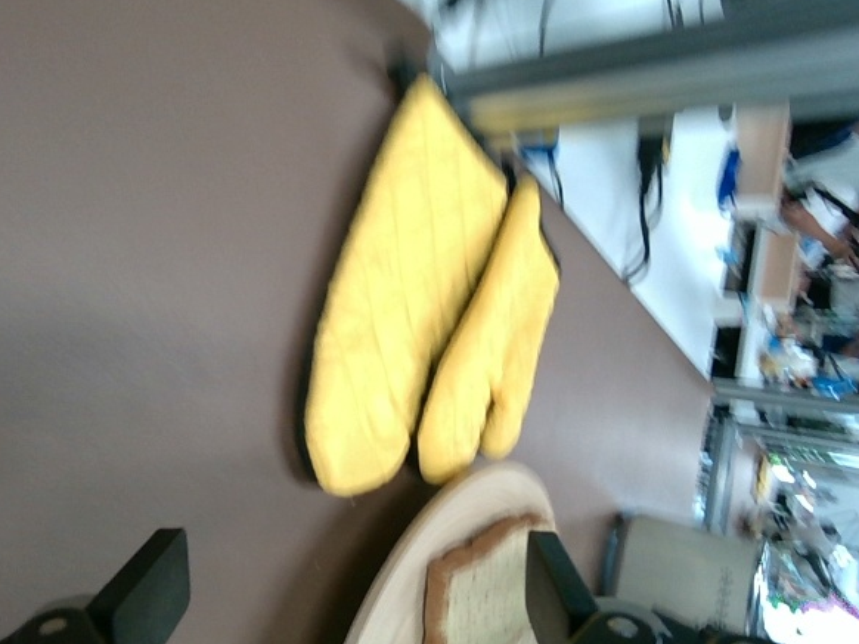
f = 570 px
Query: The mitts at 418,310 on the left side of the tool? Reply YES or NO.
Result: NO.
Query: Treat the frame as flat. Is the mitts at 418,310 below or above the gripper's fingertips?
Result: Above.
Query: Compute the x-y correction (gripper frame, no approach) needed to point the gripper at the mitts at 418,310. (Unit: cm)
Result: Right by 2.5 cm, up by 6.8 cm.
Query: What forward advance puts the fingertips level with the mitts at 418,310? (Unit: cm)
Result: 18.8 cm.
